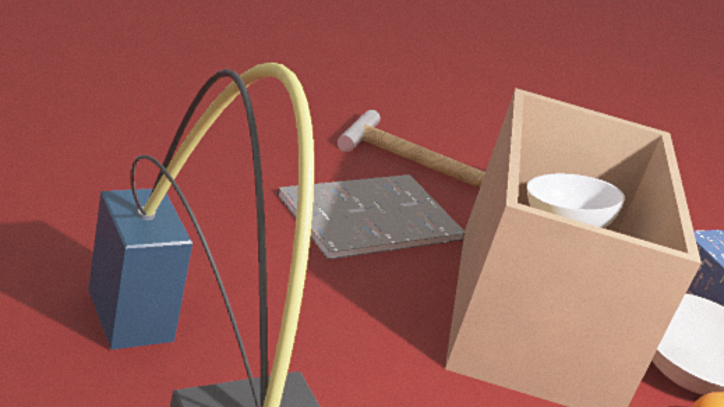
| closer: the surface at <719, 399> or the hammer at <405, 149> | the surface at <719, 399> |
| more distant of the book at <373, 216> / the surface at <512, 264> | the book at <373, 216> |
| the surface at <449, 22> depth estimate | 2.03 m |
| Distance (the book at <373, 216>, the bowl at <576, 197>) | 0.26 m |
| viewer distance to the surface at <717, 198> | 1.64 m |
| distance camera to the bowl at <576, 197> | 1.26 m |
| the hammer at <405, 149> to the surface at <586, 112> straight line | 0.32 m |
